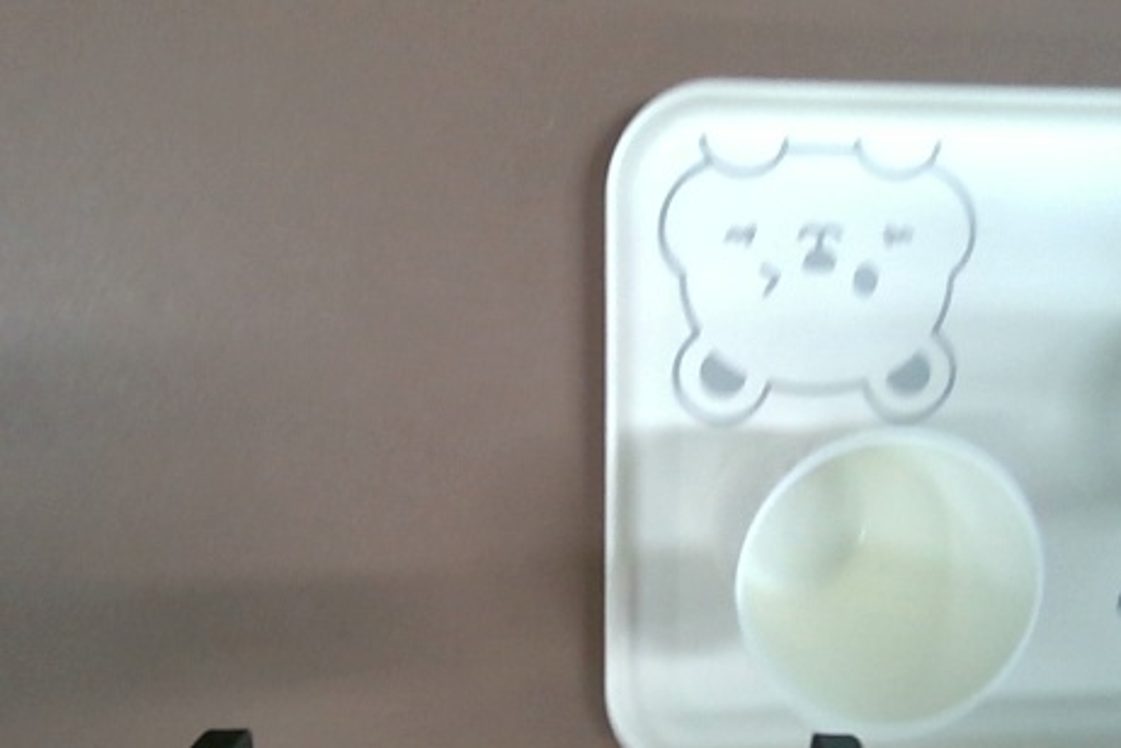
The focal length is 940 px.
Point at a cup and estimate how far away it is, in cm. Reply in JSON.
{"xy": [891, 562], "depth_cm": 31.0}
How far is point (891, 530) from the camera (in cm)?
31.0
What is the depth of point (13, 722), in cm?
29.7
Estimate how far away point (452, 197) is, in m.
0.290
